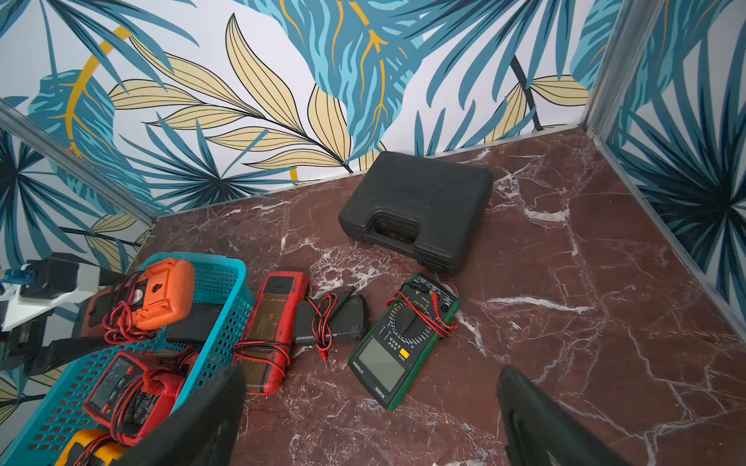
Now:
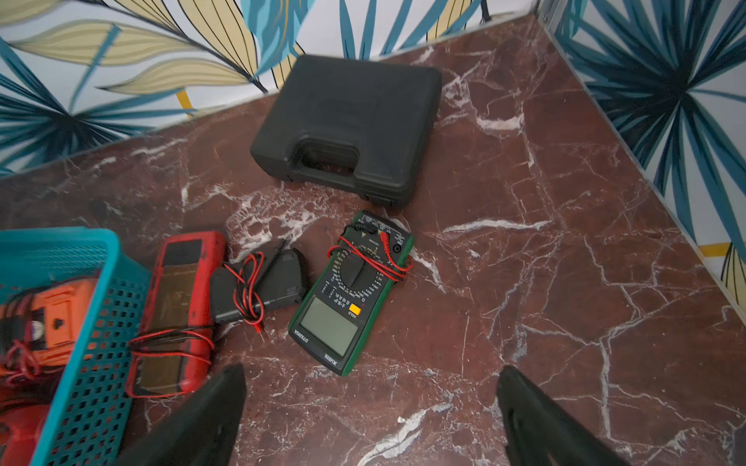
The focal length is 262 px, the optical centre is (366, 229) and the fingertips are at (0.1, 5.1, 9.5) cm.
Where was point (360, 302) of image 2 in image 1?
[409, 348]
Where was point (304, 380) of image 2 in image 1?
[355, 409]
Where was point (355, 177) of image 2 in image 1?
[415, 246]
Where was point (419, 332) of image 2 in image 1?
[458, 387]
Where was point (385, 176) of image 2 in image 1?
[440, 248]
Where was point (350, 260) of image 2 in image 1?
[404, 312]
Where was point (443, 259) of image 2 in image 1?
[486, 326]
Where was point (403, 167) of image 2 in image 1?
[455, 242]
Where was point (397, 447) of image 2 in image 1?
out of view
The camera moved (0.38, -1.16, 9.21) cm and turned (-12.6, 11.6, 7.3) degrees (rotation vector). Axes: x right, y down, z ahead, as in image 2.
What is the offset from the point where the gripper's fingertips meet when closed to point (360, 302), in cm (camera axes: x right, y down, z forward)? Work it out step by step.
Same point in image 1: (409, 348)
Lens distortion: small, but non-square pixels can throw off triangulation
Depth: about 30.1 cm
Right of the camera: about -0.7 cm
Down from the camera: about 7.8 cm
From the fingertips = (right, down, depth) - fingertips = (-0.7, 7.8, 30.1) - (0.1, 5.1, 9.5) = (-0.8, 2.7, 20.6) cm
If I closed now, would that point be between the fingertips? no
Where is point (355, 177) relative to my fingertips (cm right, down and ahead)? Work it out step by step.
Same point in image 1: (415, 246)
Lens distortion: small
Corrected for the turn = (415, 246) rotated by (12.6, -11.6, -7.3) degrees = (360, 185)
Parallax in y = 185 - 177 = 8 px, too small to triangulate
Depth: about 32.2 cm
Right of the camera: about -1.3 cm
Down from the camera: about -5.9 cm
From the fingertips = (right, down, depth) - fingertips = (-1.3, -5.9, 32.2) - (0.1, 5.1, 9.5) = (-1.4, -11.0, 22.7) cm
If I closed now, would that point be between the fingertips? no
